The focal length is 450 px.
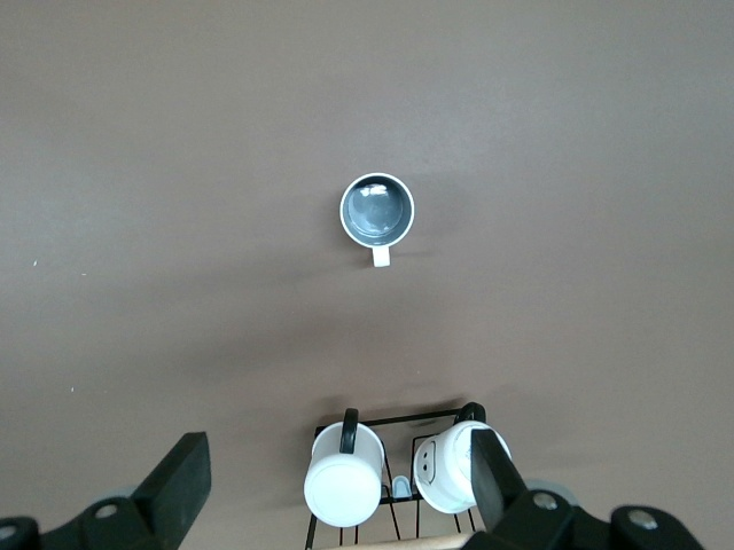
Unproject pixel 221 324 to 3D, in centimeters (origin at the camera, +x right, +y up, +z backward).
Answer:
(-20.3, -6.6, -60.8)

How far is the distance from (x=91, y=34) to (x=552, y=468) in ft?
2.773

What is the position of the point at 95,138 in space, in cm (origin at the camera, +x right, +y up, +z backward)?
(-34.8, 17.6, -55.8)

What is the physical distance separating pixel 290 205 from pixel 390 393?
29.4 cm

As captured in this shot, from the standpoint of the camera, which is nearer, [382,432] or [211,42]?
[211,42]

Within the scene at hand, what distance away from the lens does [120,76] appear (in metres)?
0.543

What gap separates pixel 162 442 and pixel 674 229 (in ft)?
2.527

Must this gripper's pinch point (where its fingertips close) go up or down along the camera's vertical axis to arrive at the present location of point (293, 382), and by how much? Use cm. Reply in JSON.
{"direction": "down", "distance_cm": 8.9}

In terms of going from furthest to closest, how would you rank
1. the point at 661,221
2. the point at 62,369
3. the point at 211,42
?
the point at 62,369
the point at 661,221
the point at 211,42

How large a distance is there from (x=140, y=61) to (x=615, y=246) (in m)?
0.648

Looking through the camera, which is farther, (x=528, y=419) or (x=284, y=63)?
(x=528, y=419)

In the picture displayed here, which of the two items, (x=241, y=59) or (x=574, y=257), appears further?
(x=574, y=257)

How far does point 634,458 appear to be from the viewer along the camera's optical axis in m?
0.646

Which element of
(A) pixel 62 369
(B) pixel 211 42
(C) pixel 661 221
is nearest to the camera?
(B) pixel 211 42

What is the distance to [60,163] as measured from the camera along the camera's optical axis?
1.852 feet

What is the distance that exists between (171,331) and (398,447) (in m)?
0.361

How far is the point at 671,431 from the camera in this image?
63.6cm

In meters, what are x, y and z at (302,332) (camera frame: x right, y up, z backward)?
(-0.093, -0.077, -0.610)

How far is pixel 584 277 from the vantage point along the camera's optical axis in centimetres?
59.1

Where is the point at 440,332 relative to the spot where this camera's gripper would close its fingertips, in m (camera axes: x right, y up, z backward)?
(0.108, -0.017, -0.445)

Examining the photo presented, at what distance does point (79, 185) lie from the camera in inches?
22.45

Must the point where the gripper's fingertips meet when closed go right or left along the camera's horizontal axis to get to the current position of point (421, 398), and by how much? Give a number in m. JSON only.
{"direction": "right", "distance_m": 0.084}

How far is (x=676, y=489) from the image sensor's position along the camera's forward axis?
0.656m

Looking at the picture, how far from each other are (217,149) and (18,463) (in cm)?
55.2

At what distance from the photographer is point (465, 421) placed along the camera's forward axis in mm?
584

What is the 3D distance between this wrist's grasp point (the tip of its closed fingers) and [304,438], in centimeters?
51.6

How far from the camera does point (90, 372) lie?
2.040 feet
